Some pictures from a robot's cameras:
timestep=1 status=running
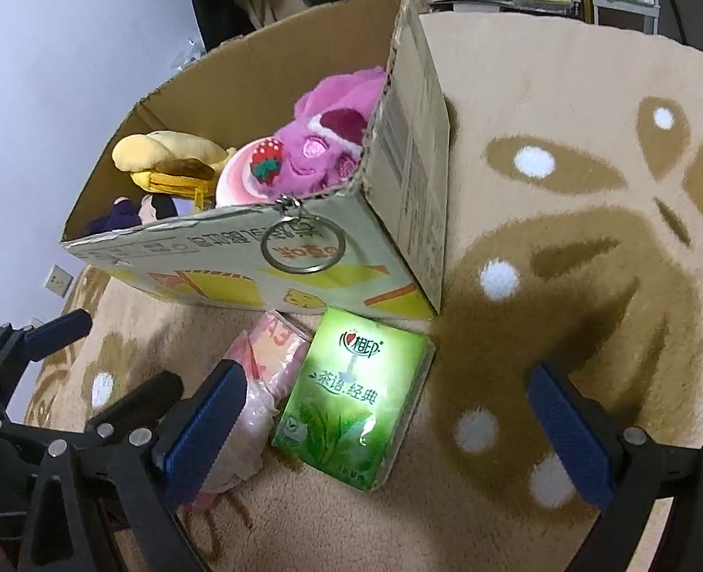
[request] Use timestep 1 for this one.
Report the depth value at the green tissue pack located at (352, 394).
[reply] It's roughly 14.4 centimeters from the lens.
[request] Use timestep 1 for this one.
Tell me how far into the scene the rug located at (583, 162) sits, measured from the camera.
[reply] Looks like 16.9 centimeters.
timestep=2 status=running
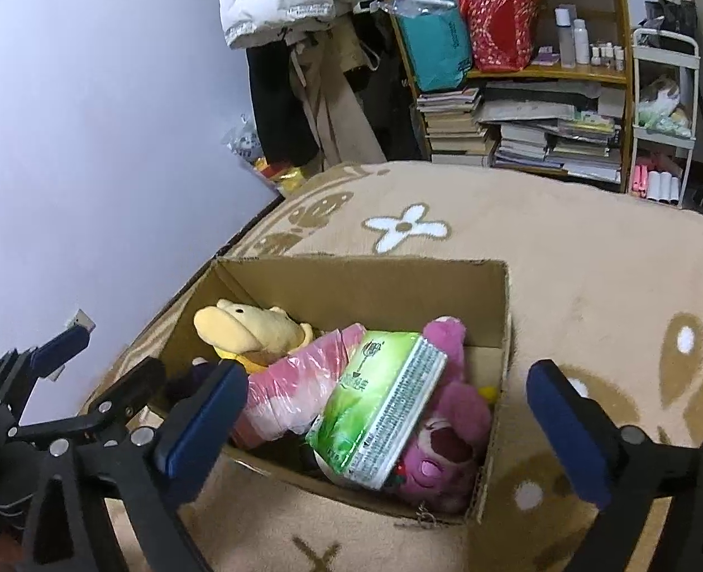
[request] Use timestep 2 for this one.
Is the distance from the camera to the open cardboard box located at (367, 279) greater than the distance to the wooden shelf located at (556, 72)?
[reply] no
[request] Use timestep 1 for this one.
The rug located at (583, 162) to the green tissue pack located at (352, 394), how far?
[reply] Somewhere around 19.1 centimeters.
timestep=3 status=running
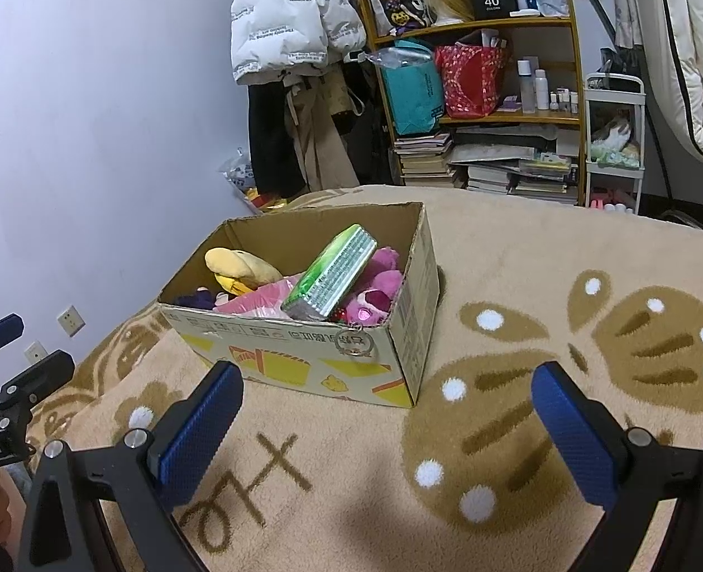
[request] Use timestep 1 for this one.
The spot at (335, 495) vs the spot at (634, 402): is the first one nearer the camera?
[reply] no
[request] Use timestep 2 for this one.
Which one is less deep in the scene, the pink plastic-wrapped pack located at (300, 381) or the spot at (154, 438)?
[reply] The spot at (154, 438) sits closer.
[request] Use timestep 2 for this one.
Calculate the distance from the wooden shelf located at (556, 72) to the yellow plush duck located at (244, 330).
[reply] Roughly 98.6 centimeters in a straight line.
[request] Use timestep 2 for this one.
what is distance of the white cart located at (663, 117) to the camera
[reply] That's 54.0 centimeters.
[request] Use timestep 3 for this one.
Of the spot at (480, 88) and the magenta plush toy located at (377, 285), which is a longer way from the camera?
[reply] The spot at (480, 88) lies farther out.
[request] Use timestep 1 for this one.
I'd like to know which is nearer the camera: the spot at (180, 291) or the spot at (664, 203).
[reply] The spot at (664, 203), it seems.
